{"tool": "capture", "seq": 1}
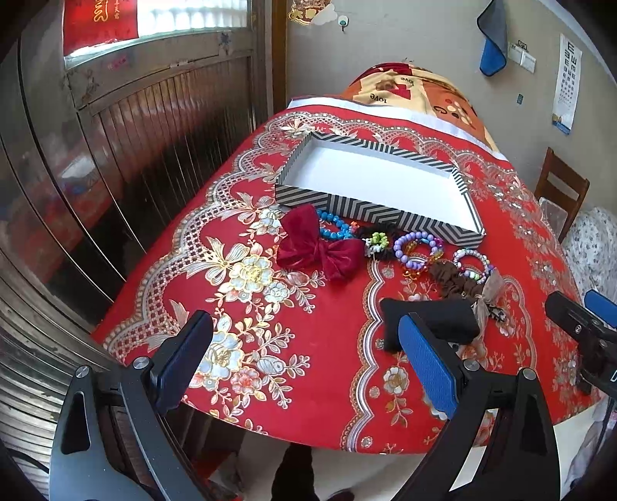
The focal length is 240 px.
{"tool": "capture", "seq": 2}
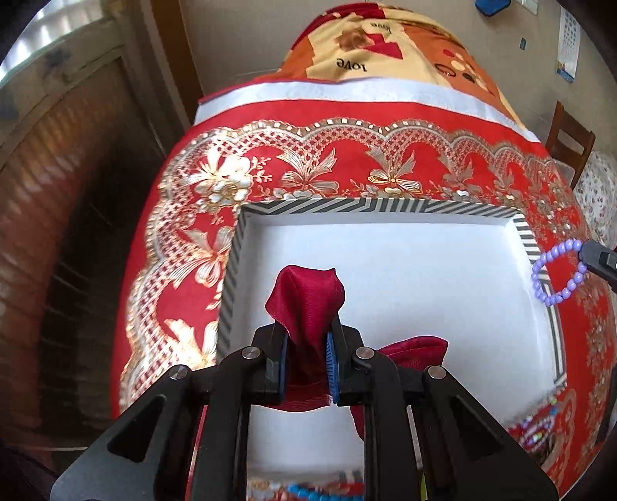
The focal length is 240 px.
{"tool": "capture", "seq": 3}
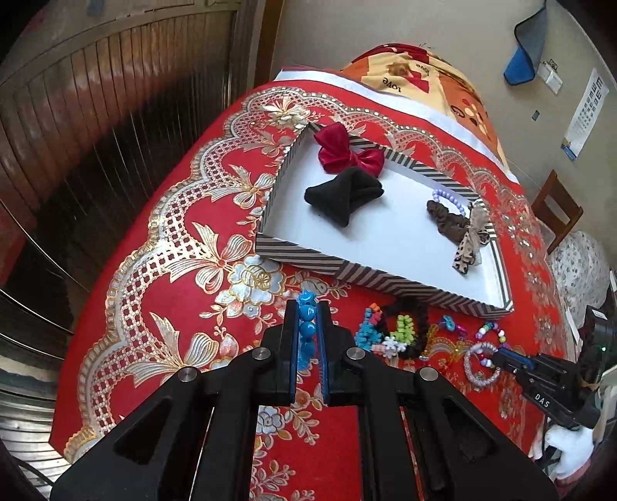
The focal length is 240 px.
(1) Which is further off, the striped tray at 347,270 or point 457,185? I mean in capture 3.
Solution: Point 457,185
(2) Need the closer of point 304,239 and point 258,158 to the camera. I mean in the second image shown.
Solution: Point 304,239
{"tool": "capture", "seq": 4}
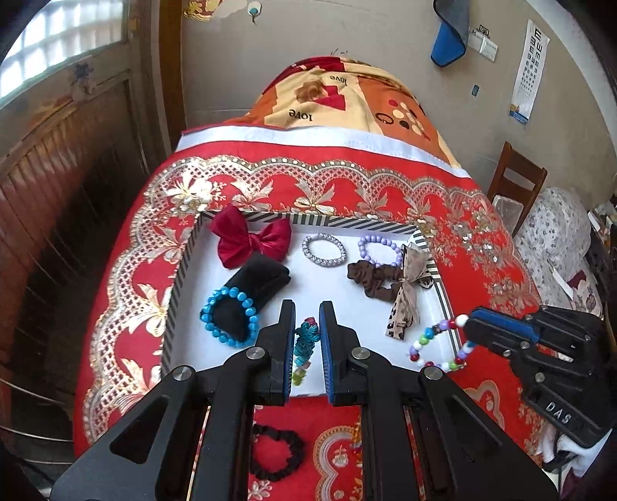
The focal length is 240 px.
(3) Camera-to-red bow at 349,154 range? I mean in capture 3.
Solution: Approximately 12.4 in
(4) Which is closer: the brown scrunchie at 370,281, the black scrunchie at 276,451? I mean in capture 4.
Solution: The black scrunchie
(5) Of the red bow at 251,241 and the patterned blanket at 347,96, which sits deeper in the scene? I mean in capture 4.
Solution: The patterned blanket
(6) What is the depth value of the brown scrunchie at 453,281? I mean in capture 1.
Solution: Approximately 10.0 in
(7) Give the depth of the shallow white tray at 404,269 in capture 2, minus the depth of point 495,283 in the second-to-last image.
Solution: -2.1 in
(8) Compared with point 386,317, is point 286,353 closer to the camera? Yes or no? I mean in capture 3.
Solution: Yes
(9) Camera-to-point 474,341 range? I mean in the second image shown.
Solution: Approximately 6.7 in
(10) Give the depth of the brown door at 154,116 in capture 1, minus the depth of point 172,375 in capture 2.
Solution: 10.7 in
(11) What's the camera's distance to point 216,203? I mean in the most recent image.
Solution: Approximately 14.4 in
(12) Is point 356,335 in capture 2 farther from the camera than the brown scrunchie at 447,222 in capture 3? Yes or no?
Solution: No
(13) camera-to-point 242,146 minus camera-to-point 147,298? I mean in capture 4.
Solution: Approximately 6.1 in
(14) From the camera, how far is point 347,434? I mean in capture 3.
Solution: Approximately 6.1 in
